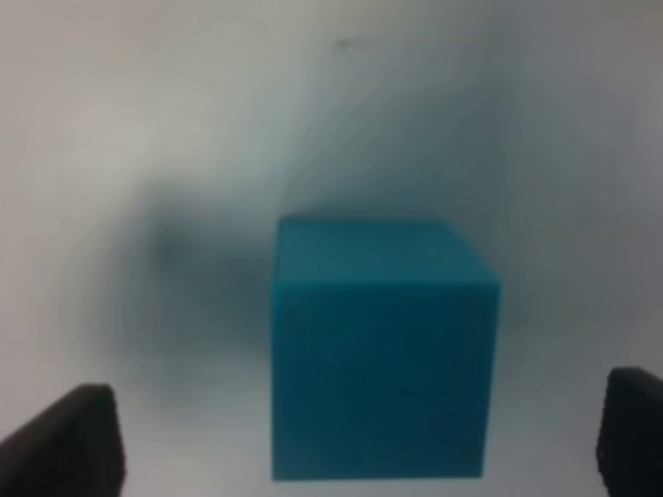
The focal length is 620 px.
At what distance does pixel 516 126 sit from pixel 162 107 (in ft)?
0.26

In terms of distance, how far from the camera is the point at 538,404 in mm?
163

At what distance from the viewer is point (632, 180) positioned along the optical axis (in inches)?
5.91

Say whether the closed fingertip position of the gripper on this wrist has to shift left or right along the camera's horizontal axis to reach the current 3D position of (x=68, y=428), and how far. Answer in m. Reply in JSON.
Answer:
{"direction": "left", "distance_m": 0.046}

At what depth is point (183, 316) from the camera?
149 mm

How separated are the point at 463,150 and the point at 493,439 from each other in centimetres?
7.6

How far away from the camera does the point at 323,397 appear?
0.11 m

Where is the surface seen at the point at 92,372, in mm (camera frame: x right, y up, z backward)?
(-56, -29, -150)

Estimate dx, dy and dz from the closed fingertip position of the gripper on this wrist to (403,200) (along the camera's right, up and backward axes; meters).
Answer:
(0.013, 0.043, -0.028)

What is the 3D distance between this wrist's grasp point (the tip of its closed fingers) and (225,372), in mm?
45

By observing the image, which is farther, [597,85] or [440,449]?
[597,85]

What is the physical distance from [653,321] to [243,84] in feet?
0.38

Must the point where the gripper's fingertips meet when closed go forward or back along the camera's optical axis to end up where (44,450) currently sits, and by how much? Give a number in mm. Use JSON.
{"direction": "back", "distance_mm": 27}

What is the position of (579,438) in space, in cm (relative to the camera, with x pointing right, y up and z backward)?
(6.6, -4.9, -16.7)

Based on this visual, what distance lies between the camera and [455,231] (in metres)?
0.15

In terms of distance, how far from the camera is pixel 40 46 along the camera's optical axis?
133 millimetres

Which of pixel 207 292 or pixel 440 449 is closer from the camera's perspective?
pixel 440 449

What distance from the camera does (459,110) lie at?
0.470 ft

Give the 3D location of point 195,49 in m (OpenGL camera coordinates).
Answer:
(-0.029, 0.044, -0.136)

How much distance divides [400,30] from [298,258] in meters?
0.06

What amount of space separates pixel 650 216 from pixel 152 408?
0.13 m

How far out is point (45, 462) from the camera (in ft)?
0.30

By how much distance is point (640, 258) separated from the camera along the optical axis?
155 mm
